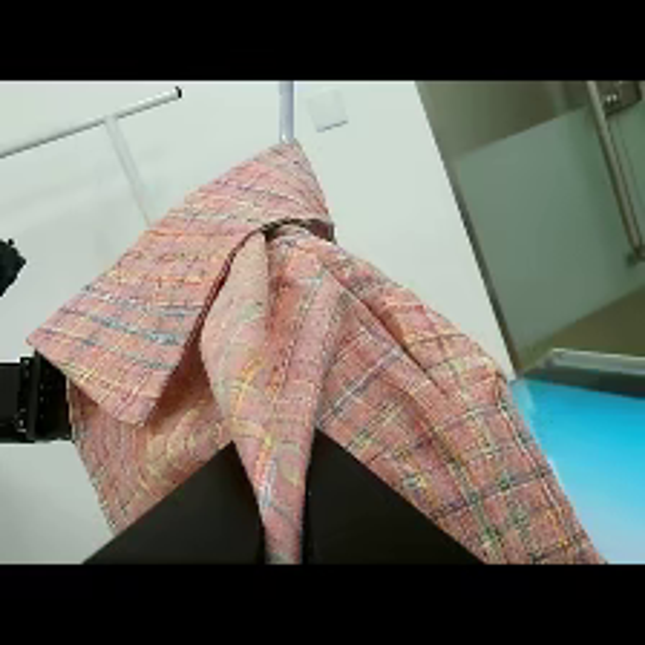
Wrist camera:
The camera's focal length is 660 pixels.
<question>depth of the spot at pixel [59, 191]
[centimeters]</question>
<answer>100.7 centimeters</answer>
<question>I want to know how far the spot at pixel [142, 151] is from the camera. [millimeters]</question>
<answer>1041 millimeters</answer>
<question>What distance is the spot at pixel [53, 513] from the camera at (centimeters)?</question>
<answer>113.3 centimeters</answer>
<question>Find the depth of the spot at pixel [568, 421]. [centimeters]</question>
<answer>109.3 centimeters</answer>
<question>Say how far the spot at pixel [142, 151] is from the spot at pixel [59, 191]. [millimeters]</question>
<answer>144 millimeters</answer>
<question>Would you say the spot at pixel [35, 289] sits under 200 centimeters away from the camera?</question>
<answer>yep</answer>
